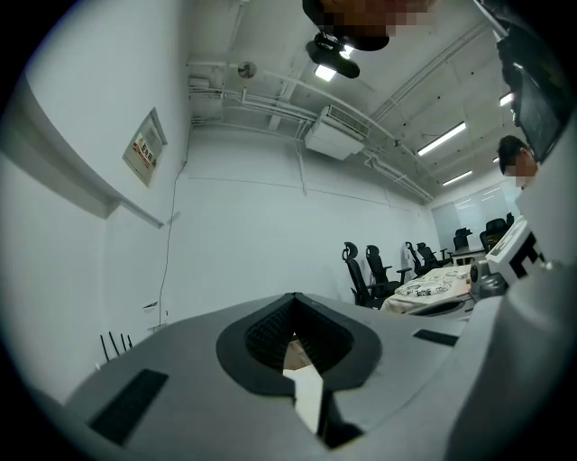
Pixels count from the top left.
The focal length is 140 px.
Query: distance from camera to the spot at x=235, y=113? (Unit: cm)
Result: 157 centimetres
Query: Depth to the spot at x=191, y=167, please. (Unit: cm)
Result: 139 centimetres
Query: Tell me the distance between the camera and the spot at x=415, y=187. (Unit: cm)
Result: 313 centimetres
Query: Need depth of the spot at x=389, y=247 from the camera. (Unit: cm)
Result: 250 centimetres
